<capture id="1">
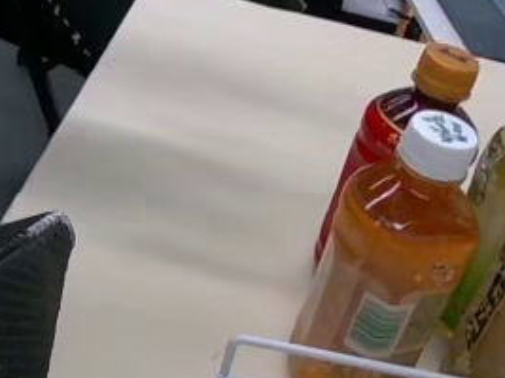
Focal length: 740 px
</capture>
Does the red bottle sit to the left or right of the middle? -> right
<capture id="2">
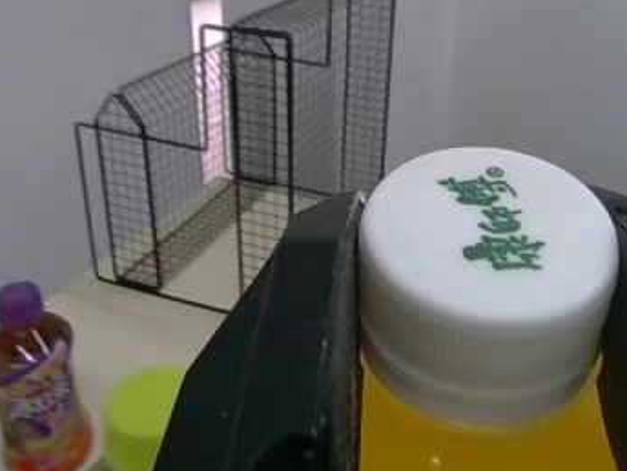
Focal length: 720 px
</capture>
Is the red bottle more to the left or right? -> left
